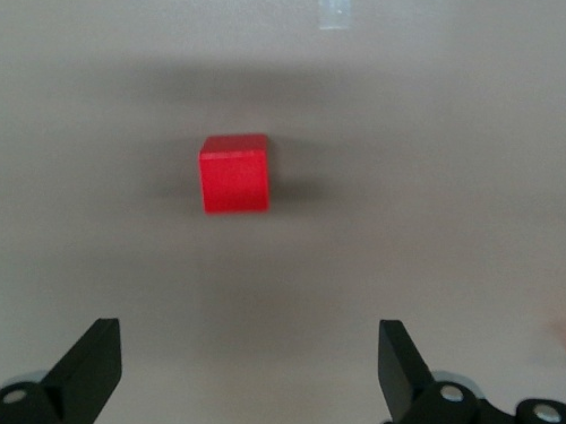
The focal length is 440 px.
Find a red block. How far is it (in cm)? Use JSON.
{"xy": [236, 172], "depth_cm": 32.2}
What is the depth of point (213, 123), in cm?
36.3
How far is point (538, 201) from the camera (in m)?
0.393
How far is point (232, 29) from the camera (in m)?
0.339
